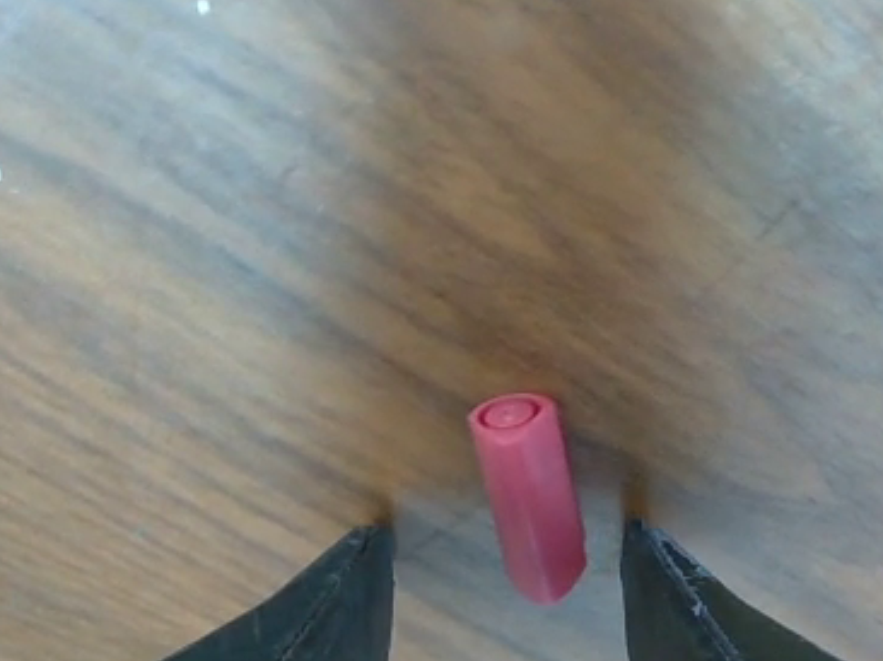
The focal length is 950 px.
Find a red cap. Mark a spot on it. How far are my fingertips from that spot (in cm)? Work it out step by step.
Where the fingertips would meet: pixel (504, 541), depth: about 14.9 cm
Red cap: pixel (519, 437), depth: about 13.1 cm
Forward = object depth - fingertip depth = 13.1 - 14.9 = -1.8 cm
Right of the fingertips: about 0.2 cm
Down from the fingertips: about -1.6 cm
Distance = sqrt(forward^2 + right^2 + down^2) = sqrt((-1.8)^2 + 0.2^2 + (-1.6)^2) = 2.4 cm
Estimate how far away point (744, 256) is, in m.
0.126
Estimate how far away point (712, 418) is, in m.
0.139
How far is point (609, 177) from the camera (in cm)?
12.1
